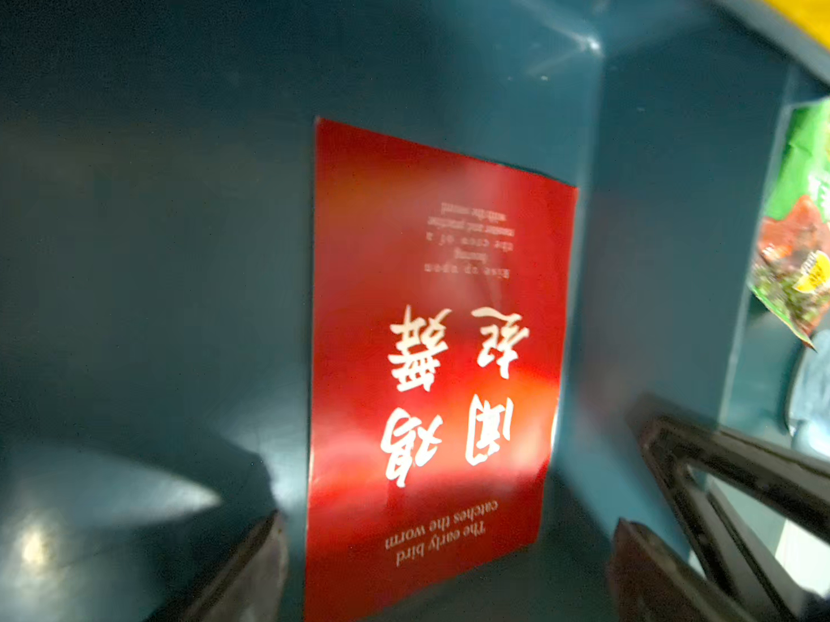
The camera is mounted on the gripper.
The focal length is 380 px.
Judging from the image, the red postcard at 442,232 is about 13.6 cm long.
